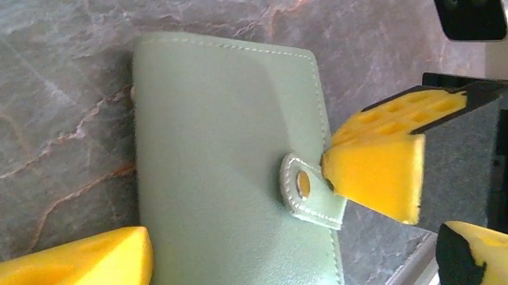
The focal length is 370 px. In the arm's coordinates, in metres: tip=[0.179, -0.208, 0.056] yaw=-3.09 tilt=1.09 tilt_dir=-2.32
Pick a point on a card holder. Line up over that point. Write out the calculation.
Card holder: pixel (222, 180)
Spot straight below the gripper: (235, 235)
Gap right in the picture: about -0.004 m
Gap up in the picture: about 0.015 m
Picture right, in the arm's axes = (cos(yaw), sin(yaw)) = (cos(-3.09), sin(-3.09)) = (-0.999, -0.052)
Picture up, in the arm's axes = (-sin(yaw), cos(yaw)) = (0.052, -0.999)
Move = gap right * picture right + gap up * picture up = -0.004 * (-0.999, -0.052) + 0.015 * (0.052, -0.999) = (0.005, -0.015) m
New position = tip + move = (0.179, -0.208) + (0.005, -0.015) = (0.184, -0.223) m
Distance to move = sqrt(0.005^2 + (-0.015)^2) = 0.016 m
Already lined up (within 0.02 m)? 0.016 < 0.02, so yes
